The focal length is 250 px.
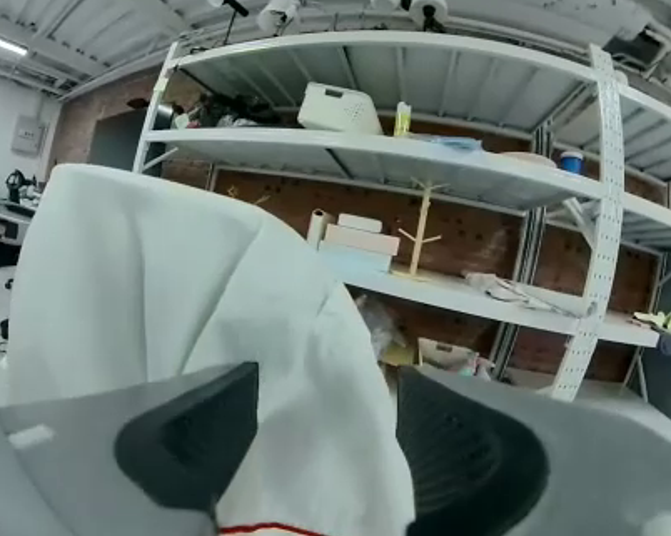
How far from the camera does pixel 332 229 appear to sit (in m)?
0.83

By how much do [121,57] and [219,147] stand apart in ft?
10.45

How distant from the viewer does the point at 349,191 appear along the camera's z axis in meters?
1.37

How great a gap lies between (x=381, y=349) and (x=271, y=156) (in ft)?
3.13

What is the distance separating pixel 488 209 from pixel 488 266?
29.8 centimetres

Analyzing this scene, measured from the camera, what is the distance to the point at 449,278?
1.13 m

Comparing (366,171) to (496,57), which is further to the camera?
(366,171)

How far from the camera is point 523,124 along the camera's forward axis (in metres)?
0.98

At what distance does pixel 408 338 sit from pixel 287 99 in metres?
1.54

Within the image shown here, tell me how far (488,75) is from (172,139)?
1362mm

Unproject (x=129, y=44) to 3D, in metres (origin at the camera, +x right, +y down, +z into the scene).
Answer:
(-2.388, -2.548, 1.718)

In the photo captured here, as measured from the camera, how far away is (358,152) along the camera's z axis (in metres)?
0.81

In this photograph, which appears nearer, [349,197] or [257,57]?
[257,57]

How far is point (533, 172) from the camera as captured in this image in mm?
591

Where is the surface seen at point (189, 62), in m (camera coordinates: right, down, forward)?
(-0.708, -0.988, 0.882)

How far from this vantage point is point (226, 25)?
4.398 ft

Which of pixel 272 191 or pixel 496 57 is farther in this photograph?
pixel 272 191

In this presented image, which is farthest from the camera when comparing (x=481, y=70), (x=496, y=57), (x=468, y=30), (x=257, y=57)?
(x=468, y=30)

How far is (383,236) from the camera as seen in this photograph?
78.3 centimetres

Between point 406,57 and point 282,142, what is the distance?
0.58m

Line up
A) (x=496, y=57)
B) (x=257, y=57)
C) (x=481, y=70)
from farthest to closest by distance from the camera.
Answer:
1. (x=257, y=57)
2. (x=481, y=70)
3. (x=496, y=57)

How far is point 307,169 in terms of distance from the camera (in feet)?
4.33

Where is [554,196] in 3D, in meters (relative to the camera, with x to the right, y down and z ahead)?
(0.751, -0.227, 0.686)
